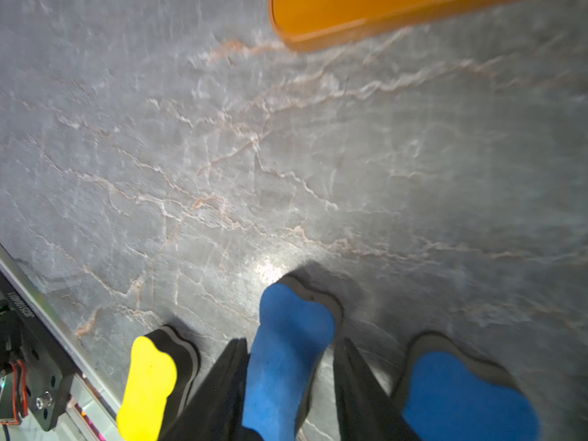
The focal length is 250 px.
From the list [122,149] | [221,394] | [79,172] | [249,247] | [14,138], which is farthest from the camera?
[14,138]

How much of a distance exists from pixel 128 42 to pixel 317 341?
0.223 metres

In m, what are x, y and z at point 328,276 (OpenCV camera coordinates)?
(0.017, 0.026, 0.125)

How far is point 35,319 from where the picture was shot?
9.24 inches

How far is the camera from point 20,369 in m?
0.226

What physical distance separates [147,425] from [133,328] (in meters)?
0.060

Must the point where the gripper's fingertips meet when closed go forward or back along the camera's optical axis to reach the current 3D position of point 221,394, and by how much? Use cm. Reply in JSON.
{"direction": "back", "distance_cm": 2.9}

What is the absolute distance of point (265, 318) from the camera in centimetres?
10.9

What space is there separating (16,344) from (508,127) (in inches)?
15.62

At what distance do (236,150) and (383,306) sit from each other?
4.28 inches

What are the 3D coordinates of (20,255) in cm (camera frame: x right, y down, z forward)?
(-27.9, 3.3, 24.5)

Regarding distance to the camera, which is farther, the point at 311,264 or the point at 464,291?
the point at 311,264

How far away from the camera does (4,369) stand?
8.75 inches

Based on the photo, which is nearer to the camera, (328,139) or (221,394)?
(221,394)

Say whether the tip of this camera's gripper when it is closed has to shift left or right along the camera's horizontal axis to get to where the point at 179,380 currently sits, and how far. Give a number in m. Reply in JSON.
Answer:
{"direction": "left", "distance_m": 0.065}

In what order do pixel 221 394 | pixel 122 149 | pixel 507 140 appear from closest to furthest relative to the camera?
1. pixel 221 394
2. pixel 507 140
3. pixel 122 149

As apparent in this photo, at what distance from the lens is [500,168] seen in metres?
0.097

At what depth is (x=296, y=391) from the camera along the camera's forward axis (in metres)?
0.100

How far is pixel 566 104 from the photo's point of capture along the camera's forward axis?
89 millimetres

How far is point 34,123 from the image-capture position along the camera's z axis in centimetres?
22.7

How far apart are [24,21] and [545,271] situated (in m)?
0.427

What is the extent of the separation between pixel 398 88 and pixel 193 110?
11.8cm

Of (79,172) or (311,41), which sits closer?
(311,41)

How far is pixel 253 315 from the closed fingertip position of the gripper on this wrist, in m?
0.051

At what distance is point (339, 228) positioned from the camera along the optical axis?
12.2 centimetres

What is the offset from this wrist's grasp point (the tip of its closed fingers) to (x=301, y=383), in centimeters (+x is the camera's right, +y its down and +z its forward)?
(0.5, 1.2, 0.4)

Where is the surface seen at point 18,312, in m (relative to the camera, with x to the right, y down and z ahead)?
(-0.267, 0.083, 0.233)
